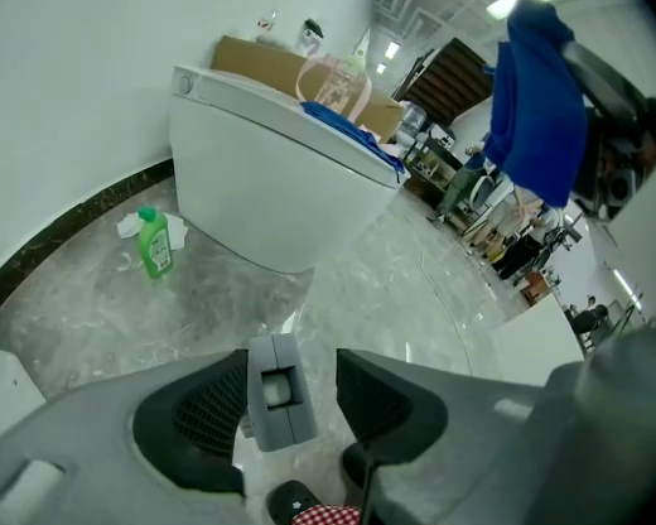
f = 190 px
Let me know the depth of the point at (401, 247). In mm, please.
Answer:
about 1336 millimeters
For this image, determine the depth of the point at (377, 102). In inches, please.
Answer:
about 22.6 inches
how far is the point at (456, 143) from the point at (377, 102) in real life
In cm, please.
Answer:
about 404.6 centimeters
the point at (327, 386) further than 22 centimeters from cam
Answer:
yes
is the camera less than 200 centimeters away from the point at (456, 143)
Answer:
no
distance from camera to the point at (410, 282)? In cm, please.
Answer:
about 108.7 centimeters
